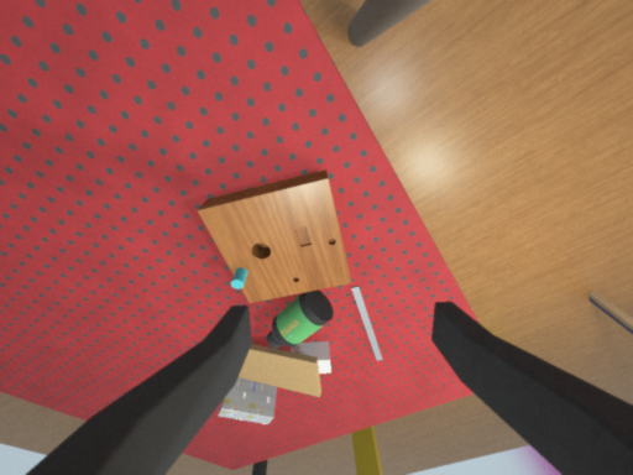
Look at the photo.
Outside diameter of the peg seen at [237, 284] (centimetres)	1.6
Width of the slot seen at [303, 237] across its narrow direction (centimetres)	1.5
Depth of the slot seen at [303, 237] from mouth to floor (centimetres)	0.5
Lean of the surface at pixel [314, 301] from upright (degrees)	1
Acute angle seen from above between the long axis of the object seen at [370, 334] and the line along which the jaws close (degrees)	73
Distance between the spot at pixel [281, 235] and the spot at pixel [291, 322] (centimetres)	14.8
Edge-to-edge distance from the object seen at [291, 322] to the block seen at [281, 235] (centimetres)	0.8
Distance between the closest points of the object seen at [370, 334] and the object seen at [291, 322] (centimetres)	4.2
